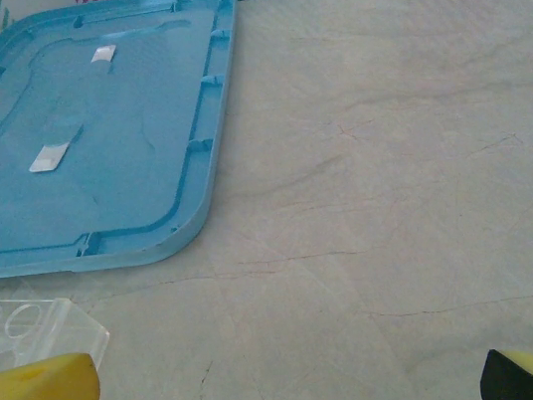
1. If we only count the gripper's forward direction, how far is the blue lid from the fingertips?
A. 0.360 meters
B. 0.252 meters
B
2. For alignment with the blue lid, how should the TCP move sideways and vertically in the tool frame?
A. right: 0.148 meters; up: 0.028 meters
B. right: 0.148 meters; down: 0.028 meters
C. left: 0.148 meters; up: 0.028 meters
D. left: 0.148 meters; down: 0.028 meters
C
